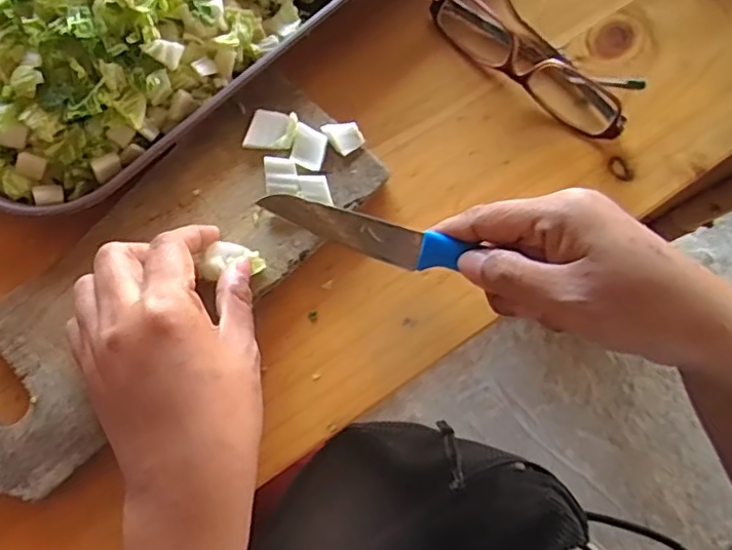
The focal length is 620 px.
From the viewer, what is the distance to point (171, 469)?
0.810 feet

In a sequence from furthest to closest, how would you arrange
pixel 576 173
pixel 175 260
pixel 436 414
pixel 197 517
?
pixel 436 414, pixel 576 173, pixel 175 260, pixel 197 517

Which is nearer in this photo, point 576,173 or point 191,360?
point 191,360

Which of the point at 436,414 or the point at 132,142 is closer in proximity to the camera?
the point at 132,142

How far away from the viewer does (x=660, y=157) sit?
0.379 meters

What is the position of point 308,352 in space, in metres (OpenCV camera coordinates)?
(-0.032, 0.040, 0.332)

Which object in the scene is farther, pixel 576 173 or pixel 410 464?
pixel 410 464

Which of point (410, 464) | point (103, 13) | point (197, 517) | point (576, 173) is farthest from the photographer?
point (410, 464)

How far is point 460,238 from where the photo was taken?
0.306 m

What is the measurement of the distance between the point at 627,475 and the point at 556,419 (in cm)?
13.3

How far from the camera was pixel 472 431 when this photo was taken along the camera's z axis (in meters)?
1.069

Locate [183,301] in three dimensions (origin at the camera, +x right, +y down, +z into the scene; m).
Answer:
(-0.078, 0.010, 0.255)

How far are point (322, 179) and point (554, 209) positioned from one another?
12.3cm

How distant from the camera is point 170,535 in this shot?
0.247 m

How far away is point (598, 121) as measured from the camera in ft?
1.231

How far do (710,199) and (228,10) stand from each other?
598 millimetres

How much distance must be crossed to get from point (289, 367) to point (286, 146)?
122 mm

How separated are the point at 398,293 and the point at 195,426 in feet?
0.456

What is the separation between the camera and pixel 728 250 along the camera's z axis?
1.180 meters

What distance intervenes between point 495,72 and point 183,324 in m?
0.247

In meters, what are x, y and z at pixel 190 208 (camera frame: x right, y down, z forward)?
(-0.098, -0.037, 0.330)

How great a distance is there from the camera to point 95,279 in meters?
0.276

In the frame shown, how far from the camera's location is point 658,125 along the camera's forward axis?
1.259 feet
